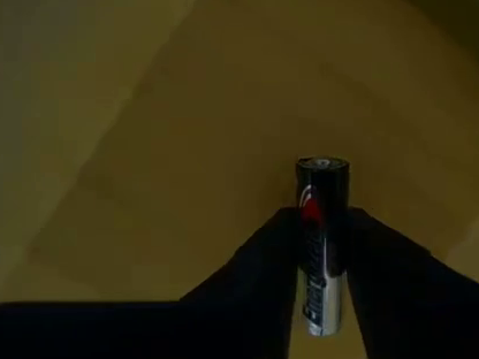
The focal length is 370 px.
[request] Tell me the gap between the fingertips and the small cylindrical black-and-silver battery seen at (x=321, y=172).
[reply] 2.3 cm
